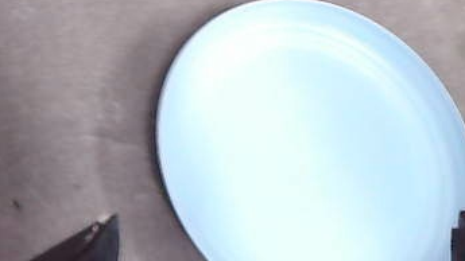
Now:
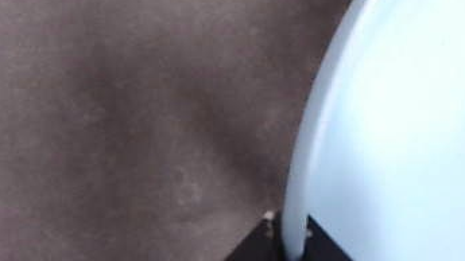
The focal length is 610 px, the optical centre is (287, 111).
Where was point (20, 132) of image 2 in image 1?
out of view
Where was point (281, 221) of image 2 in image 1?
on the gripper
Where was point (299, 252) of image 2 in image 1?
on the gripper
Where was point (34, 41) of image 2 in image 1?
out of view
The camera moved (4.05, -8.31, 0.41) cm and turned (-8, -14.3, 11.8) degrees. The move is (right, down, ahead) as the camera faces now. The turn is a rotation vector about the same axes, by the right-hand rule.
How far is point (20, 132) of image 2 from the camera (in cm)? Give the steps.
Same point in image 1: out of view, so can't triangulate
Depth ≈ 34.7 cm
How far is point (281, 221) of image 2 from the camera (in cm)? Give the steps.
Same point in image 1: it moves with the camera, so can't triangulate
Depth ≈ 12.5 cm
